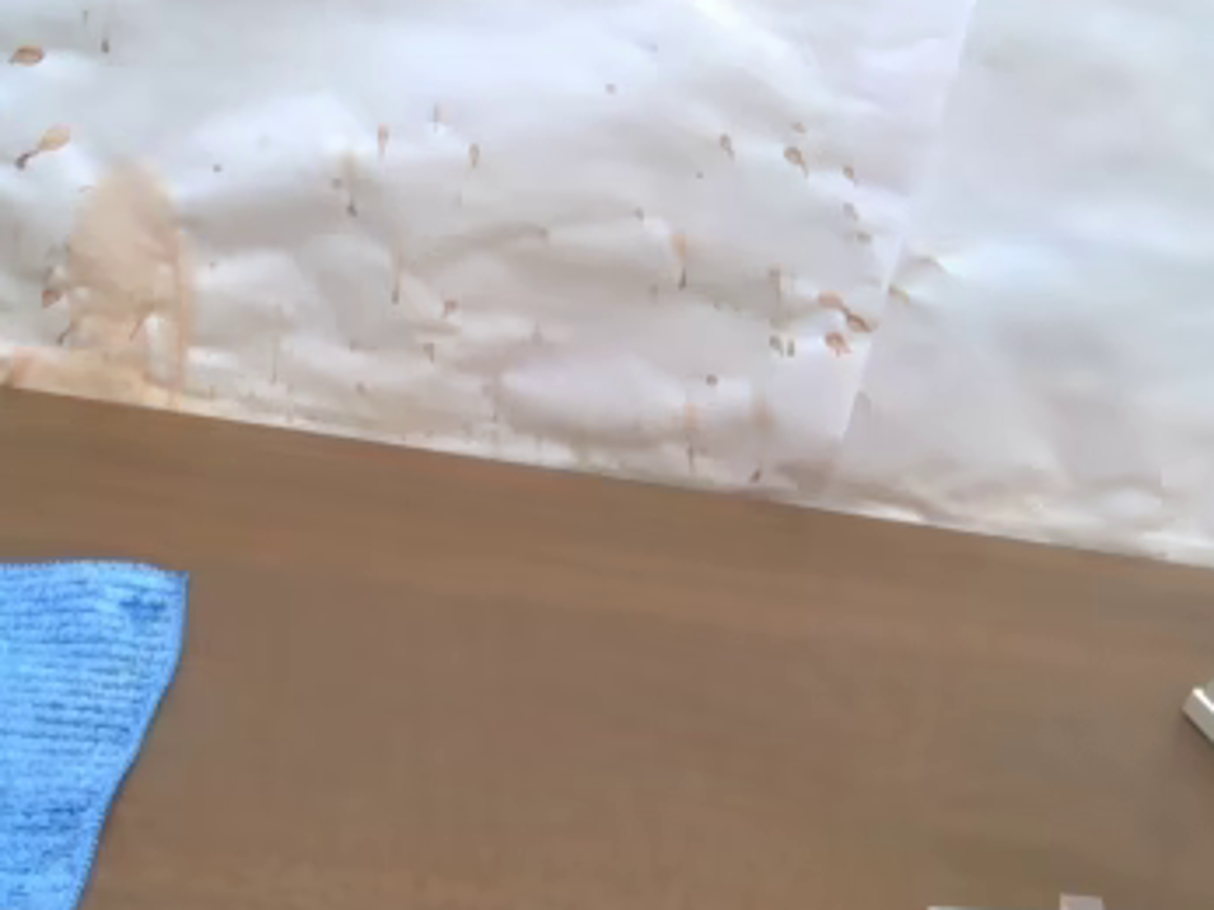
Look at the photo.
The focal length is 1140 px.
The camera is 25.0cm above the work surface.
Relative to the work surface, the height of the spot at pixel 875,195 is 17.2cm.
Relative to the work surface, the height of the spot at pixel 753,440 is 3.3cm.
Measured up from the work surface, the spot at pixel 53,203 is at 9.4cm.
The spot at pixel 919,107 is 21.6cm above the work surface.
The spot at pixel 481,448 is 0.0cm above the work surface.
